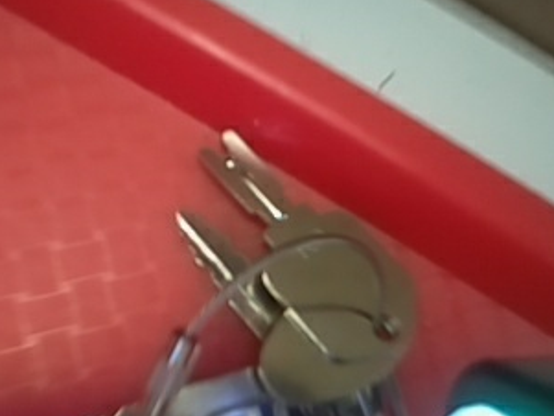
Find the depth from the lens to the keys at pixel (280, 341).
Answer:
Estimated at 0.108 m.
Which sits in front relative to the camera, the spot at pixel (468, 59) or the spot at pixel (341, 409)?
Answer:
The spot at pixel (341, 409) is nearer.
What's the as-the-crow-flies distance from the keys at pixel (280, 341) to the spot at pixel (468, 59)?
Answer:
Close to 0.083 m.
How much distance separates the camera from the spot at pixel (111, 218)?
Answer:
Estimated at 0.116 m.
